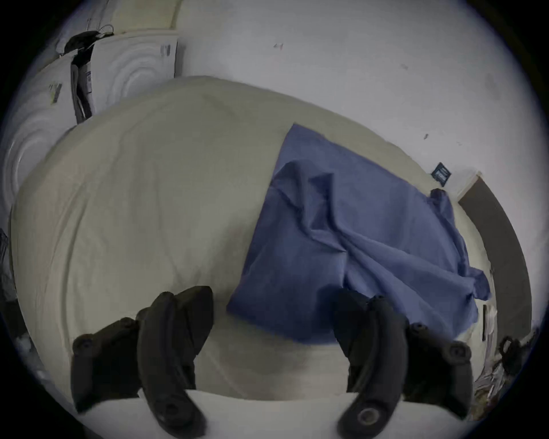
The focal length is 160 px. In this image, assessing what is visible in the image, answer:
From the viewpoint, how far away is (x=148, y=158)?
16.2cm

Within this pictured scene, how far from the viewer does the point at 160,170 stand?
0.507 feet

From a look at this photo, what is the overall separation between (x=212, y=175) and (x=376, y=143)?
63.8 centimetres

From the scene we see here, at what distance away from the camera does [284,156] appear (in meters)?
0.216

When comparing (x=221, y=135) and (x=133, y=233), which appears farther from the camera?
(x=221, y=135)

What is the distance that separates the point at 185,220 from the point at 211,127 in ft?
0.648

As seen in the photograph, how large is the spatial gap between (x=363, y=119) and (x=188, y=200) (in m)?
0.962

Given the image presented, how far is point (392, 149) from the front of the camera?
59.6 centimetres

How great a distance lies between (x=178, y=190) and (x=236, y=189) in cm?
6.1

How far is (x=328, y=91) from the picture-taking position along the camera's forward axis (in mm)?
646

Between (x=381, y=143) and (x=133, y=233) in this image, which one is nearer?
(x=133, y=233)

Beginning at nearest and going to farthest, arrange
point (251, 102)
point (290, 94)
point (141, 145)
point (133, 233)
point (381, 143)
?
point (133, 233)
point (141, 145)
point (251, 102)
point (381, 143)
point (290, 94)

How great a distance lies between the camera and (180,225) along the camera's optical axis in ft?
0.410

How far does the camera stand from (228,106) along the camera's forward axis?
0.330m

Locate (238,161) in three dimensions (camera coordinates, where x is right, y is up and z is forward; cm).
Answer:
(-4.6, 7.4, 19.4)

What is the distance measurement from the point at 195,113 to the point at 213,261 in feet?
1.056

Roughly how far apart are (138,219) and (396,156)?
0.798 m

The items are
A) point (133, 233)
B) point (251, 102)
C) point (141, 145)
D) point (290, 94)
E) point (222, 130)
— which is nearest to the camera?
point (133, 233)

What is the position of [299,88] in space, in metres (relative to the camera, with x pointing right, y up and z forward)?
(0.131, 0.705, 0.672)

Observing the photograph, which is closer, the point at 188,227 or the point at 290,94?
the point at 188,227

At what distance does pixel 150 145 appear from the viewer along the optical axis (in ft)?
0.585

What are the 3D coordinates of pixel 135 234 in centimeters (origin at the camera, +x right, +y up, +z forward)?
(-12.2, -1.2, 10.8)

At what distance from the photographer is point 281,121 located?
1.086 ft
